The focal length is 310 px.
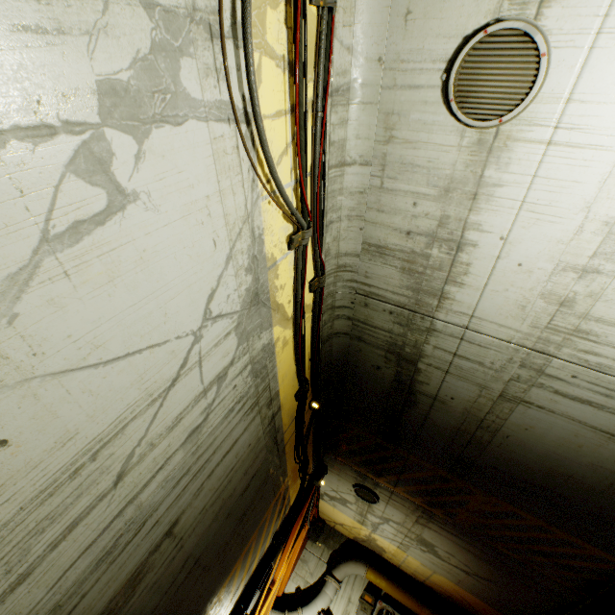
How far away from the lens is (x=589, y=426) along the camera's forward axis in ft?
14.4

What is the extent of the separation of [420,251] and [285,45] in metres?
2.77

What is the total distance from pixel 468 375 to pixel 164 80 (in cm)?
525

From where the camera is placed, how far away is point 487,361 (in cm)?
464

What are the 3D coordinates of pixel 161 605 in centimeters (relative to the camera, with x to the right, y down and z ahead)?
(-173, 354, 365)

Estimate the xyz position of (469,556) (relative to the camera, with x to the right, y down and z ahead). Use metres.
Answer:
(4.36, 6.71, 8.27)

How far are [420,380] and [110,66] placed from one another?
5.61 m

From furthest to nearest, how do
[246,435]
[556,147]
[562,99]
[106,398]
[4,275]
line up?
1. [246,435]
2. [556,147]
3. [562,99]
4. [106,398]
5. [4,275]

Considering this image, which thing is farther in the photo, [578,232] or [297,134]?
[578,232]

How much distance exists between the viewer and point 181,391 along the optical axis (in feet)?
8.93

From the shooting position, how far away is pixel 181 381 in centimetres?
268

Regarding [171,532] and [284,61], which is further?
[171,532]

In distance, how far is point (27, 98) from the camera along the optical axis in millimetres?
1284

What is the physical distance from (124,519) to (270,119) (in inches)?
142

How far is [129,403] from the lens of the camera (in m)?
2.26

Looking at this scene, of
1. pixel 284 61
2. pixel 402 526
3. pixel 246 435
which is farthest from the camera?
pixel 402 526

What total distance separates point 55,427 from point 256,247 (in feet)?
6.63

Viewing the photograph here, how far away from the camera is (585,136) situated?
2.81 metres

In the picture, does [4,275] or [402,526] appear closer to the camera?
[4,275]

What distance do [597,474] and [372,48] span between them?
6.70m

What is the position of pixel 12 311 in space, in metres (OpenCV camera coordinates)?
(-1.41, 0.02, 1.47)

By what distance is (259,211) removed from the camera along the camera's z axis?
2.88m

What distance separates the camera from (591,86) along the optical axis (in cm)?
262
